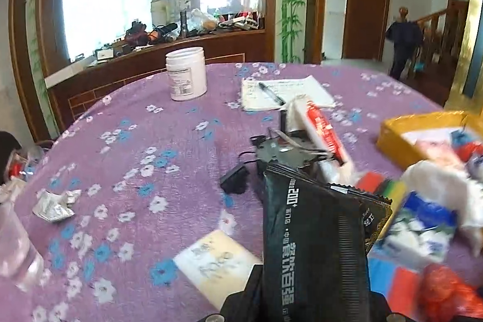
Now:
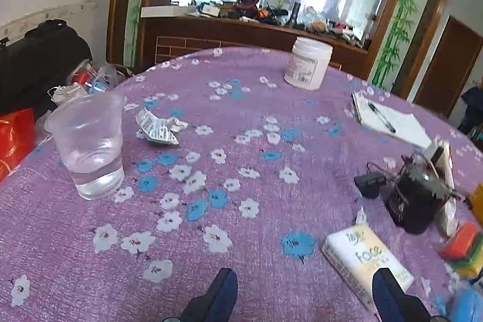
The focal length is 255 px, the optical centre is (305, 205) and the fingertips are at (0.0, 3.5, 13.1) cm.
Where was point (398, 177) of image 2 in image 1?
[254, 161]
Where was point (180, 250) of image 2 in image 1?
[83, 309]
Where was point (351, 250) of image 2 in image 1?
[195, 266]
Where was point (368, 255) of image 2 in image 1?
[215, 265]
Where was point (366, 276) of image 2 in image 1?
[206, 290]
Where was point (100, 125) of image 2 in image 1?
[8, 232]
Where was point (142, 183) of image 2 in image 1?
[55, 262]
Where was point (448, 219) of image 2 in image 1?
[331, 182]
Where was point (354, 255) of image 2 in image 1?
[197, 270]
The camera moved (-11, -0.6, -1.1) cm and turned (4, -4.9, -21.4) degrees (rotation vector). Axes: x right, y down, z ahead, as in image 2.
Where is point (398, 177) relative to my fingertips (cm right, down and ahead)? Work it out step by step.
In image 1: (254, 161)
Lens distortion: small
Without the rotation = (254, 161) rotated by (-4, 4.9, 21.4) degrees = (292, 168)
Parallax in x = 292 − 398 = -106 px
Pixels from centre = 292 − 305 = -13 px
Depth = (focal length × move right − pixels from centre × move ahead) ÷ parallax = (255 × (-11) − (-13) × (-1.1)) ÷ (-106) = (-2805 − 14.3) ÷ (-106) = -2819.3 ÷ (-106) = 26.6 cm
Right of the camera ≈ 10.2 cm
Down from the camera ≈ -3.0 cm
Offset = (right, down, depth) − fingertips = (10.2, -3.0, 26.6) − (0.0, 3.5, 13.1) = (10.2, -6.5, 13.5) cm
Would the fingertips close on that exact spot? no
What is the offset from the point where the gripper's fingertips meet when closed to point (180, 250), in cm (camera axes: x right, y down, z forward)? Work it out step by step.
In image 1: (83, 309)
Lens distortion: too large to triangulate
Depth by eye ≈ 16.6 cm
Right of the camera ≈ -8.9 cm
Down from the camera ≈ 3.2 cm
Offset = (right, down, depth) − fingertips = (-8.9, 3.2, 16.6) − (0.0, 3.5, 13.1) = (-8.9, -0.3, 3.5) cm
Would the fingertips close on that exact spot? no
